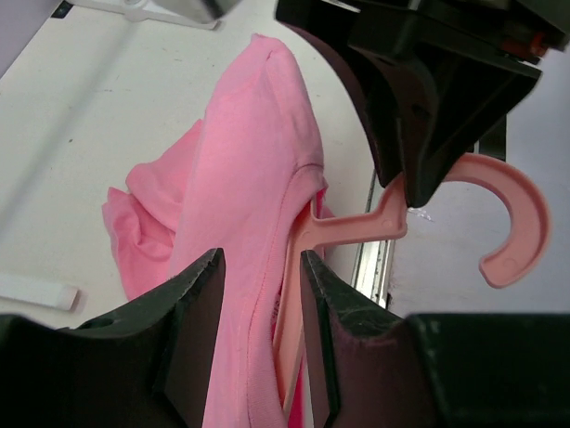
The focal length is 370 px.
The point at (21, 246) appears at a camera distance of 504 mm.
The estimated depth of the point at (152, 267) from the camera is 463 mm.
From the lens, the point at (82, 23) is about 714 mm away.
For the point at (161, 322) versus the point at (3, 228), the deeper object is the point at (3, 228).
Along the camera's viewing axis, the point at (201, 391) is 108 mm out.
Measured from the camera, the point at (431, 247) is 456 mm away.
